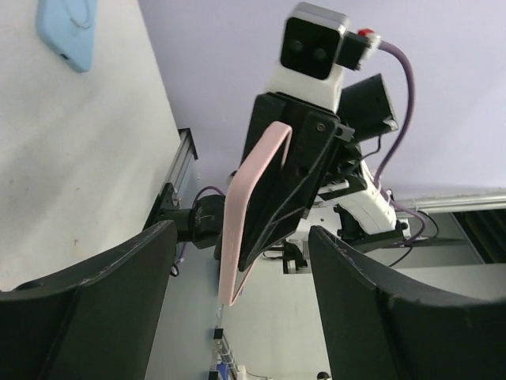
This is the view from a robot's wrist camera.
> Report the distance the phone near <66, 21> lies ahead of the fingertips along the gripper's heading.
Estimated 0.282 m.
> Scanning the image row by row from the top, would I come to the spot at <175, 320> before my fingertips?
No.
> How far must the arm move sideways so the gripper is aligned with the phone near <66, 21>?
My estimate is 0.207 m to the left.
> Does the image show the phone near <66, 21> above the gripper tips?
Yes.
